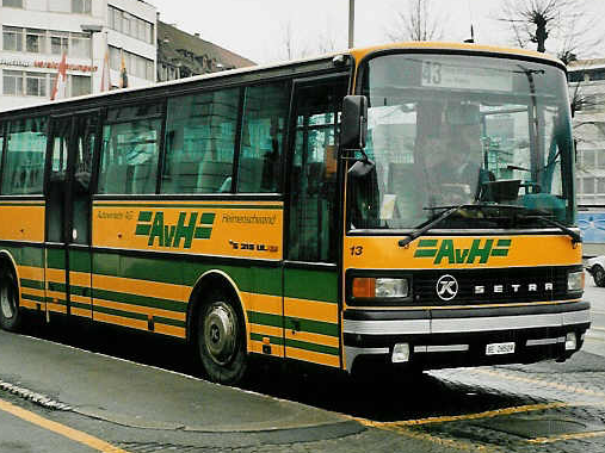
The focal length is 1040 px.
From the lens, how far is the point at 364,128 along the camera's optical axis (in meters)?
8.25

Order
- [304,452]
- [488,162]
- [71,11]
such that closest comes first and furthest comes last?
[304,452]
[488,162]
[71,11]

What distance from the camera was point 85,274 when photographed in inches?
493

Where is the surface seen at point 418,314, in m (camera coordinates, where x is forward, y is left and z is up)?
(8.16, -0.90, -0.68)

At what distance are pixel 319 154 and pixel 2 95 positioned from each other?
13267 mm

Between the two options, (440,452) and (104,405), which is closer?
(440,452)

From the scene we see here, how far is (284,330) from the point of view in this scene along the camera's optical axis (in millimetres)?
9084

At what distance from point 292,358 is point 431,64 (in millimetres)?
2753

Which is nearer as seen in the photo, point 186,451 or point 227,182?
point 186,451

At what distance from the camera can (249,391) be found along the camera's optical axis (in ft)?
31.3

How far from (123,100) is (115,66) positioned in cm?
5000

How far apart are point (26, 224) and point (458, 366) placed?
24.4ft

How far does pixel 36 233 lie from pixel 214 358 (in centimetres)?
464

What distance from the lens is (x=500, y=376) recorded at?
35.4 ft

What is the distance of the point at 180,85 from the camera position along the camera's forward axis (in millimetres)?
10806

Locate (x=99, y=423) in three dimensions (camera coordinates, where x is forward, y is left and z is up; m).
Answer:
(7.99, 1.56, -1.52)

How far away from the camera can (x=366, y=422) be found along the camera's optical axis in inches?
322

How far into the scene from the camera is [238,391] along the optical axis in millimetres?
9481

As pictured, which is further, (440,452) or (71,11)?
(71,11)

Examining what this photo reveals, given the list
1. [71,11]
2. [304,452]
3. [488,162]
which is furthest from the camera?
[71,11]

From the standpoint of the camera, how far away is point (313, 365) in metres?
8.81

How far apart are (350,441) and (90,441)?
185cm

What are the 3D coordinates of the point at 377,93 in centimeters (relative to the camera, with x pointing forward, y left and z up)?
(838, -60, 107)
